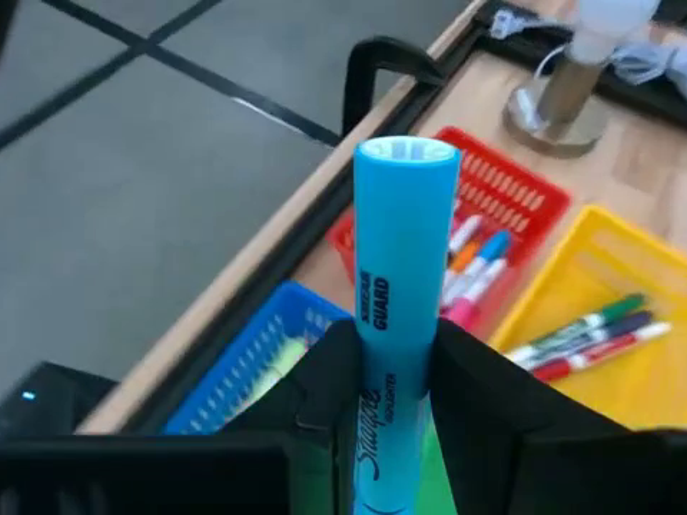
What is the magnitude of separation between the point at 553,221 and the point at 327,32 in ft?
6.083

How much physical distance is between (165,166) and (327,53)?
81.4cm

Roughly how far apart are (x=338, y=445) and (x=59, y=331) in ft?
4.328

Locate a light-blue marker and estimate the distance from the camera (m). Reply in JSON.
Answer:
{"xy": [397, 265], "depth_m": 0.082}

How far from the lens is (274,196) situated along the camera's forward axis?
56.39 inches

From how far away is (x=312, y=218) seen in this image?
1.206 ft

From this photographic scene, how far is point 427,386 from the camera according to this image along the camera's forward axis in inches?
3.87

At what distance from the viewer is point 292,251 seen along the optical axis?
13.70 inches

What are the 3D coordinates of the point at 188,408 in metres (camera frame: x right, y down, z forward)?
(-0.083, 0.081, 0.248)

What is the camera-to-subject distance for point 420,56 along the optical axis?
0.447m

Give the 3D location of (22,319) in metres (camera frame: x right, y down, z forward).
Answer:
(-0.809, 0.157, 1.174)

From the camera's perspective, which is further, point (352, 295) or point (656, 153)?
point (656, 153)

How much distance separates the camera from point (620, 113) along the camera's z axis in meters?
0.478

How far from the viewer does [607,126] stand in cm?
46.7

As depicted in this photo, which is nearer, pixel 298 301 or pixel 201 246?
pixel 298 301

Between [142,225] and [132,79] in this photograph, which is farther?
[132,79]

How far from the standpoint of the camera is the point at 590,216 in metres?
0.332

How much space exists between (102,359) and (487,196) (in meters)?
1.067
